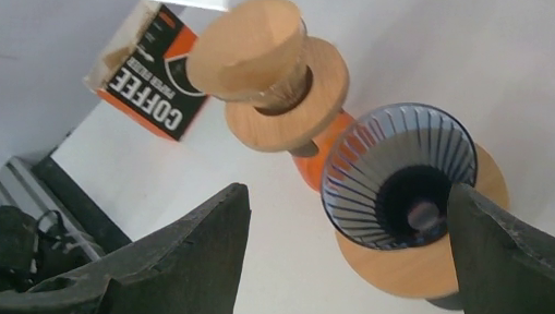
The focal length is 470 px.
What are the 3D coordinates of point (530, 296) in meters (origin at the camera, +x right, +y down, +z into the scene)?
(0.044, 0.025, 0.077)

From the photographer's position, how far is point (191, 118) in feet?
2.221

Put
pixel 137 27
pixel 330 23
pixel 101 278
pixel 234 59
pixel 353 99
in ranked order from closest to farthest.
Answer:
pixel 101 278
pixel 234 59
pixel 353 99
pixel 137 27
pixel 330 23

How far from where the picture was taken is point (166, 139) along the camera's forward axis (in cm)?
69.0

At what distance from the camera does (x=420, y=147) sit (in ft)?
0.996

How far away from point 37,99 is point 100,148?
0.170 m

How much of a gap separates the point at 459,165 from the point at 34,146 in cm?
78.0

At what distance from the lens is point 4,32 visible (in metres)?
0.760

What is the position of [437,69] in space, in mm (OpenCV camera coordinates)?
(187, -102, 523)

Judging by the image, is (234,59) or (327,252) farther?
(327,252)

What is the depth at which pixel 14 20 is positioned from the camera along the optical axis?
76.0 centimetres

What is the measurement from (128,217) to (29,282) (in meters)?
0.136

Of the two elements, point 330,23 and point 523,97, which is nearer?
point 523,97

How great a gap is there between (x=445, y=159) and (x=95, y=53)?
72.3cm

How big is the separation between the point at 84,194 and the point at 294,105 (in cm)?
43.3

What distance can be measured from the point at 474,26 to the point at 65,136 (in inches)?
27.59

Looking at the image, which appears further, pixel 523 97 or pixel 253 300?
pixel 253 300

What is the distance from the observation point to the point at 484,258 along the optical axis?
0.343 ft

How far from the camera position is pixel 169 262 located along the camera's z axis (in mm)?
91

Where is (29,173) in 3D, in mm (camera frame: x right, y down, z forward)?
(-380, 25, 803)

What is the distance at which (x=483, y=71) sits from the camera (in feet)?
1.611

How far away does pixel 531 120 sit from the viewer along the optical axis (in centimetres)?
43.8

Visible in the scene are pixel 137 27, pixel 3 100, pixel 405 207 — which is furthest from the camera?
pixel 3 100
